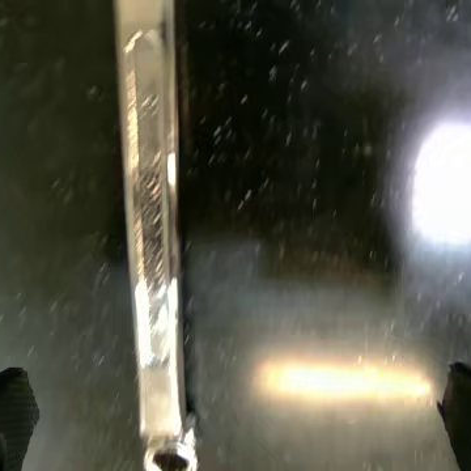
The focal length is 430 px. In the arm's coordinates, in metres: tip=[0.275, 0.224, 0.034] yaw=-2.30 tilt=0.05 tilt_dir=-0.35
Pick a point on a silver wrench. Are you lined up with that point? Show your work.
Silver wrench: pixel (151, 236)
Spot straight below the gripper: (236, 323)
Error right in the picture ≈ -0.022 m
Error up in the picture ≈ 0.027 m
Picture right, in the arm's axes = (cos(yaw), sin(yaw)) = (cos(-2.30), sin(-2.30)) = (-0.666, -0.746)
Picture up, in the arm's axes = (-sin(yaw), cos(yaw)) = (0.746, -0.666)
Move = error right × picture right + error up × picture up = -0.022 × (-0.666, -0.746) + 0.027 × (0.746, -0.666) = (0.035, -0.002) m
Target = tip + move = (0.275, 0.224) + (0.035, -0.002) = (0.310, 0.222) m
Length of the move = √(0.035² + (-0.002)²) = 0.035 m
Lined up (within 0.02 m)? 0.035 ≥ 0.02, so no
